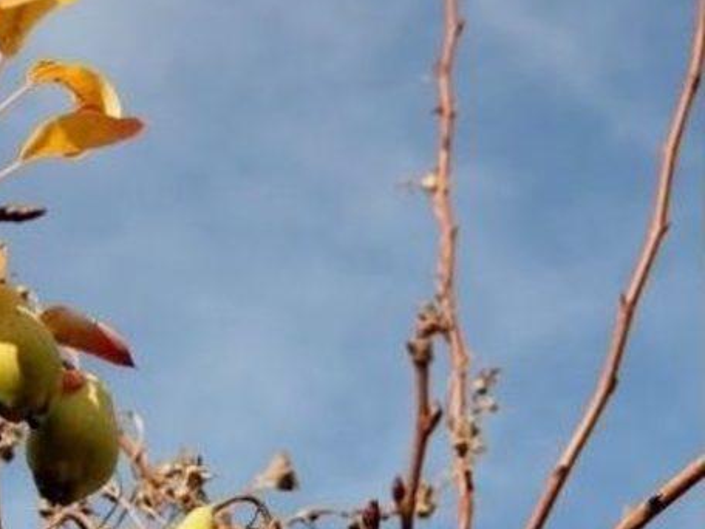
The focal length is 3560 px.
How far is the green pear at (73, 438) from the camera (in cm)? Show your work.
Opposite edges: (70, 370), (70, 505)
True size ≈ 6.3 cm
Apparent size = 505 − 370 = 135 px
Distance from the camera = focal length × true size ÷ apparent size = 3560 × 6.3 ÷ 135 = 166.1 cm
